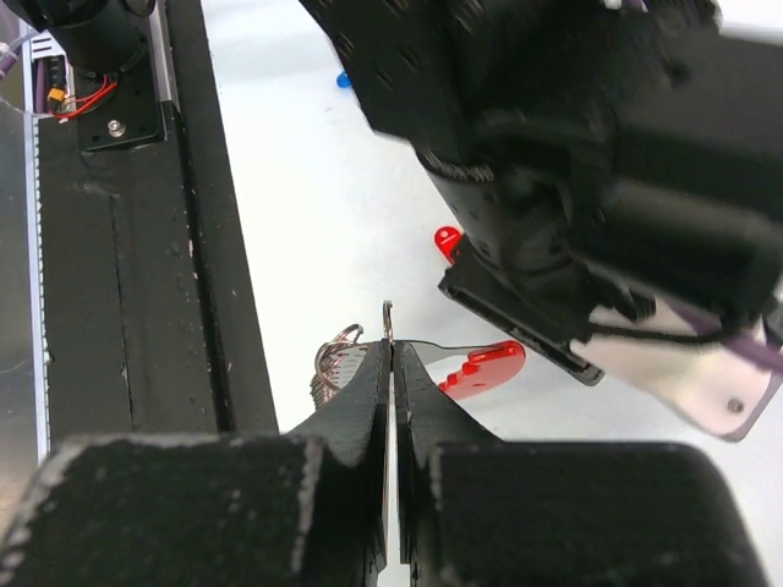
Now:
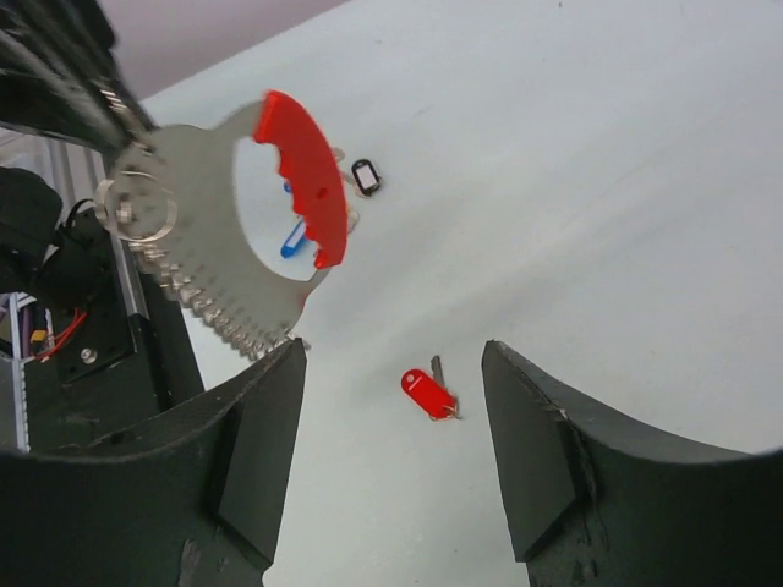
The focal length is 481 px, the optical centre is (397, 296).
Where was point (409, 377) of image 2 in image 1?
[441, 232]
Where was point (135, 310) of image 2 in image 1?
[169, 96]
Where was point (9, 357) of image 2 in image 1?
[20, 108]
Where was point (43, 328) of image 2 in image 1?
[61, 88]
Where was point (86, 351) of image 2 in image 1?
[114, 123]
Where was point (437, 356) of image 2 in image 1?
hidden
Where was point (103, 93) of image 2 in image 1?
moved
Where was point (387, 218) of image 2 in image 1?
hidden
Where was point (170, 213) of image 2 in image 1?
out of view
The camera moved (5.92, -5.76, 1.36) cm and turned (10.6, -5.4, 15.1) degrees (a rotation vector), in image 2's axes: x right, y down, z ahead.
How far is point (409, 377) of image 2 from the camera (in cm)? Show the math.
Match in image 1: (441, 232)
Lens distortion: small
Without the rotation = (441, 232) rotated by (-10.6, 5.4, -15.1) degrees = (480, 305)
Disparity in y = 305 - 377 = -72 px
Pixels from centre = 305 - 296 = 9 px
Depth = (focal length × move down - pixels from centre × move ahead) / disparity = (481 × (-5.76) - 9 × 1.36) / (-72) = (-2770.56 - 12.24) / (-72) = -2782.8 / (-72) = 38.7 cm
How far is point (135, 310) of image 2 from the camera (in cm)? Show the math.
Match in image 1: (169, 96)
Lens distortion: small
Without the rotation = (169, 96) rotated by (-10.6, 5.4, -15.1) degrees = (202, 253)
Disparity in x = 202 - 135 = 67 px
Pixels from centre = 202 - 397 = -195 px
Depth = (focal length × move right - pixels from centre × move ahead) / disparity = (481 × 5.92 - (-195) × 1.36) / 67 = (2847.52 - (-265.2)) / 67 = 3112.72 / 67 = 46.5 cm
